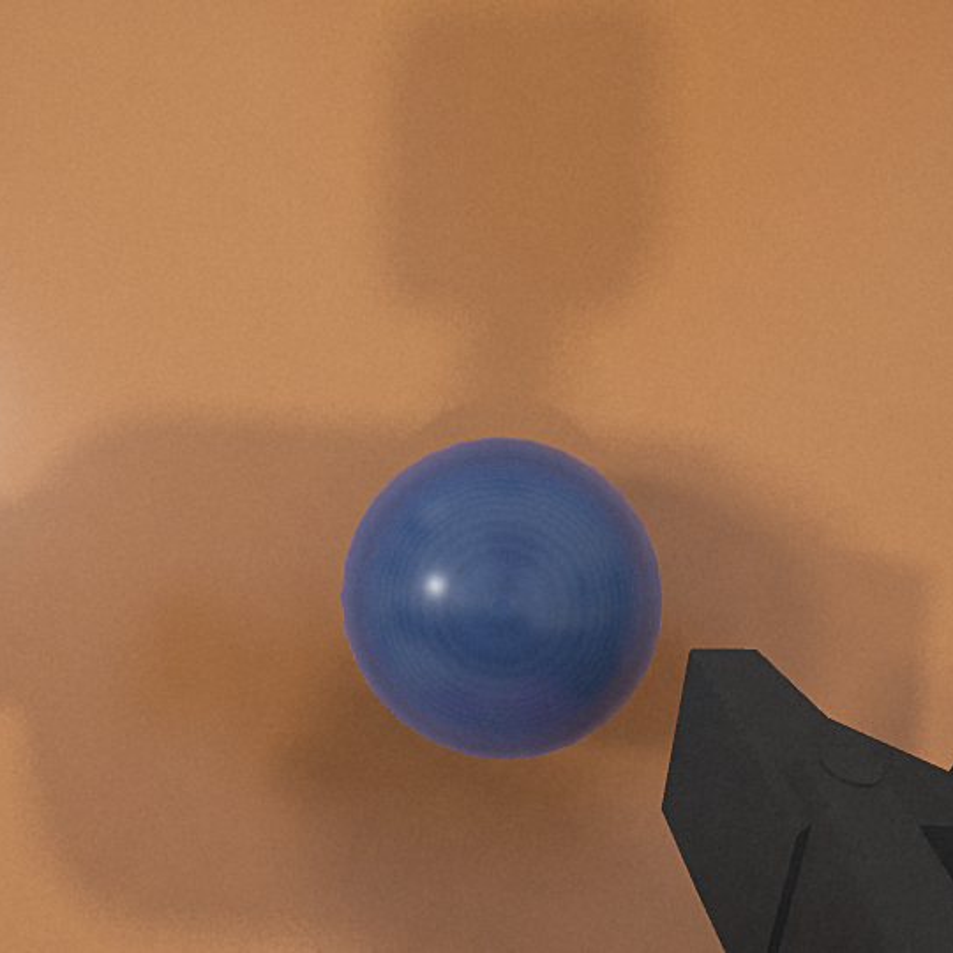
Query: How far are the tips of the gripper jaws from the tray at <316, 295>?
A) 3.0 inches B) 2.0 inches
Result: A)
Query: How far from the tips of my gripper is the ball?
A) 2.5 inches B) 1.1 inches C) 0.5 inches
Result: B)
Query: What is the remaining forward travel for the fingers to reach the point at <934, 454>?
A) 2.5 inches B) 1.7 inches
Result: B)
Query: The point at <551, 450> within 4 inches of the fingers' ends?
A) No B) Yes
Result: B)
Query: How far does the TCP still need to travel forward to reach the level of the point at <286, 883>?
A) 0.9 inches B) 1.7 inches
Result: A)
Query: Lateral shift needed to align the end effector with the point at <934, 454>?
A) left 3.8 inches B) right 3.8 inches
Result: B)
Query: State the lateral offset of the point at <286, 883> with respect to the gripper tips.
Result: left 0.2 inches
